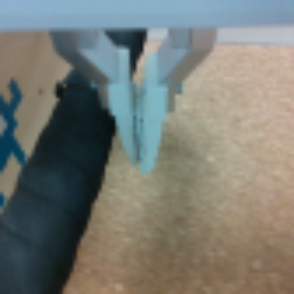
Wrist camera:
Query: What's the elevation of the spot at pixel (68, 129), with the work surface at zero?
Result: 7.7 centimetres
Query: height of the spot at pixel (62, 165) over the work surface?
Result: 7.2 centimetres
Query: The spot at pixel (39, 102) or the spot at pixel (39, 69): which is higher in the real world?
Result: the spot at pixel (39, 69)
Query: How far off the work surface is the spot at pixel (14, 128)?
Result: 5.3 centimetres
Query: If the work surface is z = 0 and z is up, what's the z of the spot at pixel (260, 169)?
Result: 0.0 centimetres
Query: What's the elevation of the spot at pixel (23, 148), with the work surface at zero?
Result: 3.4 centimetres
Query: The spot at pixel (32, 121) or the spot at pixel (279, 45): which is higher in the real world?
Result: the spot at pixel (32, 121)
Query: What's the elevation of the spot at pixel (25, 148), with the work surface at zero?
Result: 3.3 centimetres
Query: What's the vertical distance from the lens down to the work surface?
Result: 27.9 centimetres
